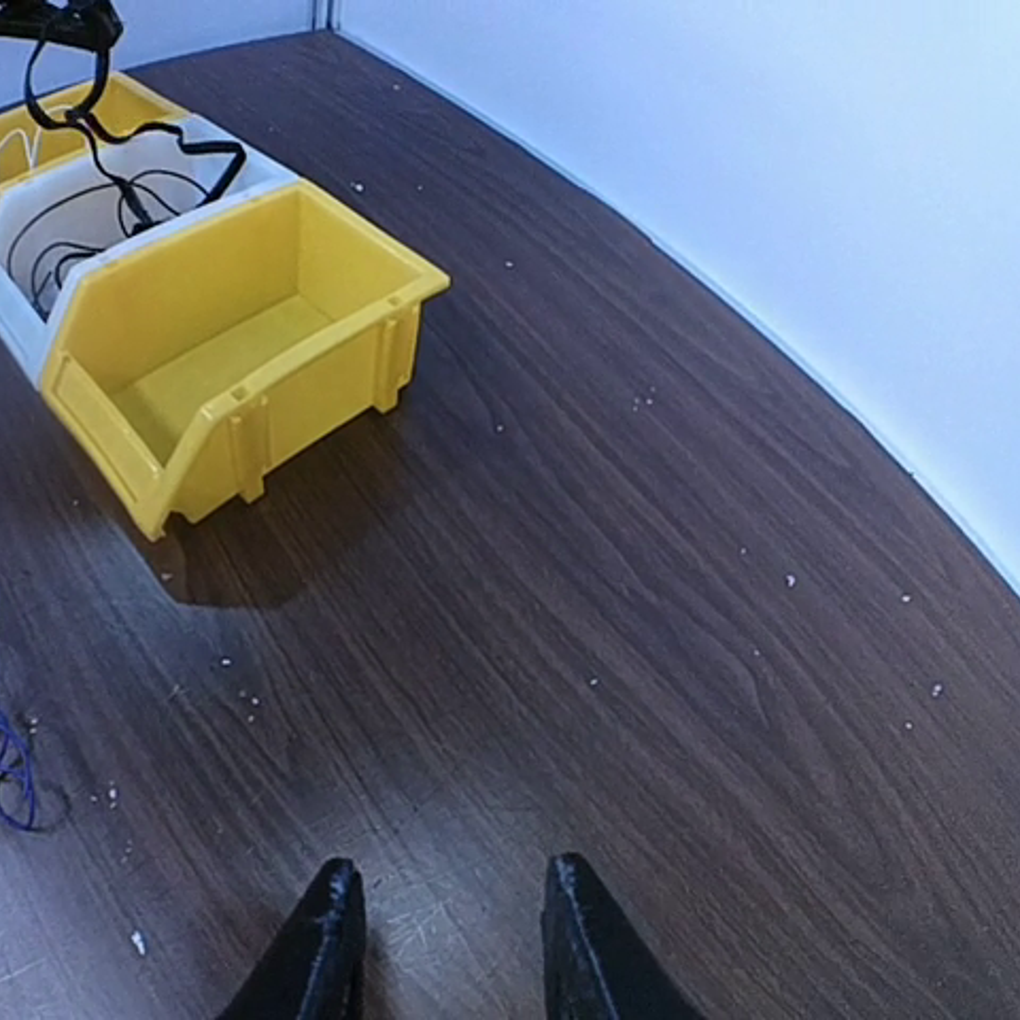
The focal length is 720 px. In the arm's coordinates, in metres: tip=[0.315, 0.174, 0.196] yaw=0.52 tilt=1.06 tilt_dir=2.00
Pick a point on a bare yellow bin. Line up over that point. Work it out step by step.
Bare yellow bin: at (224, 345)
Where the gripper would land: (377, 940)
Gap right in the picture ≈ -0.102 m
Gap up in the picture ≈ 0.300 m
Picture right, in the arm's axes = (cos(yaw), sin(yaw)) = (cos(0.52), sin(0.52)) = (0.868, 0.497)
Picture up, in the arm's axes = (-sin(yaw), cos(yaw)) = (-0.497, 0.868)
Move = gap right × picture right + gap up × picture up = -0.102 × (0.868, 0.497) + 0.300 × (-0.497, 0.868) = (-0.238, 0.210) m
New position = tip + move = (0.315, 0.174) + (-0.238, 0.210) = (0.077, 0.384) m
Distance to move = √((-0.238)² + 0.210²) = 0.317 m
Lined up already (within 0.02 m)? 0.317 ≥ 0.02, so no
